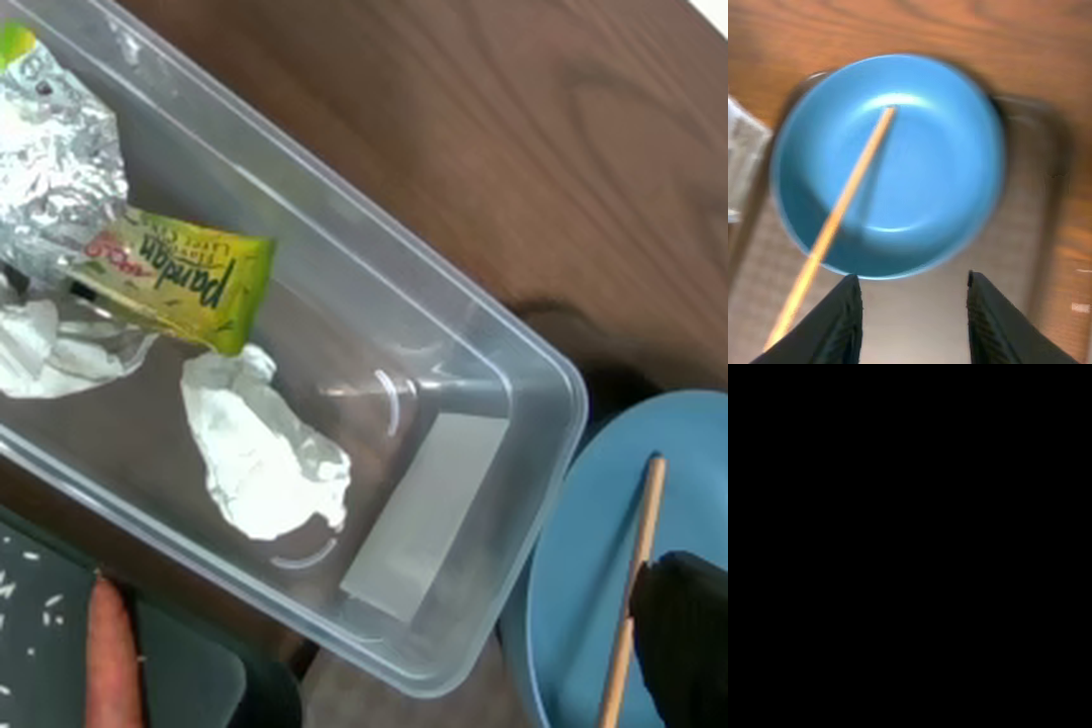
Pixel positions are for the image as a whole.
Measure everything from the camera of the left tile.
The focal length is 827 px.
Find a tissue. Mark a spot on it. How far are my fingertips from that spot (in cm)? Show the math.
Where the fingertips would meet: at (235, 600), depth ≈ 9.5 cm
Tissue: at (265, 447), depth ≈ 32.8 cm
Ahead = object depth − fingertip depth = 32.8 − 9.5 = 23.3 cm
Right of the fingertips ≈ 0.9 cm
Down from the fingertips ≈ 2.1 cm
Straight-line distance = √(ahead² + right² + down²) = √(23.3² + 0.9² + 2.1²) = 23.4 cm
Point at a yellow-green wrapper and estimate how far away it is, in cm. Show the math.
Location: (166, 275)
Edge pixels: (91, 241), (261, 302)
Span in the image = √((261 − 91)² + (302 − 241)²) = 181 px
True span ≈ 6.9 cm
Depth = focal length × true span / span in the image = 827 × 6.9 / 181 = 31.5 cm
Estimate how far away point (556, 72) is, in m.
0.444
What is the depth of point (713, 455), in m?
0.425
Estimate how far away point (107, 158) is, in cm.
31.0
